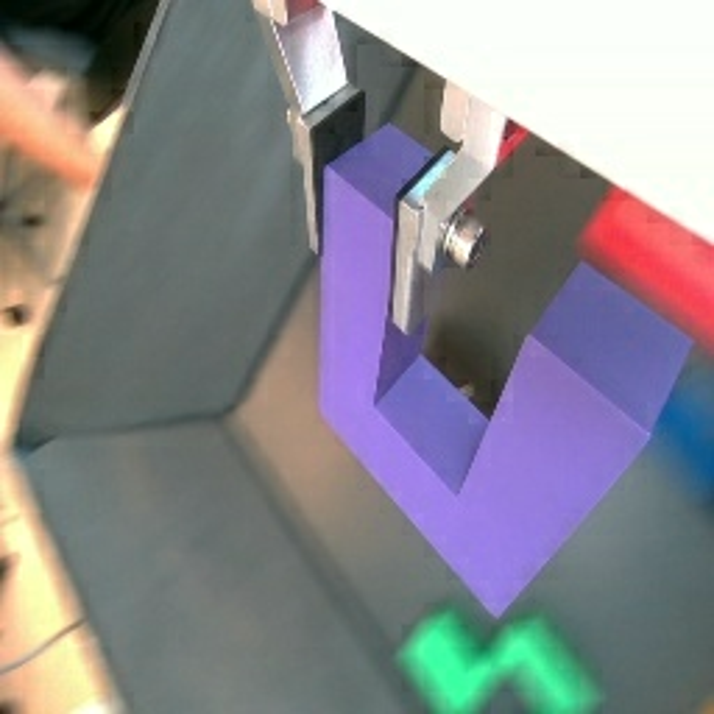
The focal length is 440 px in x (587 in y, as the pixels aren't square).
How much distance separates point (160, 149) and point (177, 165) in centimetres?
1.8

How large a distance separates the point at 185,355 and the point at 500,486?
419mm

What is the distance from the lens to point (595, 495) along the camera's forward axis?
110 mm

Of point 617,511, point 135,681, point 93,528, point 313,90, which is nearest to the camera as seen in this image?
point 313,90

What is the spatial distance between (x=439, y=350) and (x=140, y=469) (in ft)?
1.124

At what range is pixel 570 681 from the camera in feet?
1.119

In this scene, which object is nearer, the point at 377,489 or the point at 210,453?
the point at 377,489

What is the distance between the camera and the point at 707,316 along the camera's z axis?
30.7 centimetres

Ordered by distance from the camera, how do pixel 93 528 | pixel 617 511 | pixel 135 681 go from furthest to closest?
pixel 93 528
pixel 135 681
pixel 617 511

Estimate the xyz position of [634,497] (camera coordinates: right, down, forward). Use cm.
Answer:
(23.1, 8.6, 34.9)

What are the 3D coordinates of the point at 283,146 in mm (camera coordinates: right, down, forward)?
(-62, -149, 409)

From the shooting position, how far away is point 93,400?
453 mm

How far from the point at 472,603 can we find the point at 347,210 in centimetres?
36.1

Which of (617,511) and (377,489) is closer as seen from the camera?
(617,511)

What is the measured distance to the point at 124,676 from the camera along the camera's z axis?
0.403m

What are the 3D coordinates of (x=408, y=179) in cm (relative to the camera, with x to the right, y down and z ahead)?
(1.8, -4.0, 13.0)

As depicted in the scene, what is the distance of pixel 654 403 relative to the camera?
0.095 meters

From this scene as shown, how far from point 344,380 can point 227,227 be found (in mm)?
290

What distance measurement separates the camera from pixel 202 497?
1.584 feet

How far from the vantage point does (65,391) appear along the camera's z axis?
0.429m

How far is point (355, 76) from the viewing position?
425mm

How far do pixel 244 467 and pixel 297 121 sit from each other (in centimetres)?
42.0

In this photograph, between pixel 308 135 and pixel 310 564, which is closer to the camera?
pixel 308 135
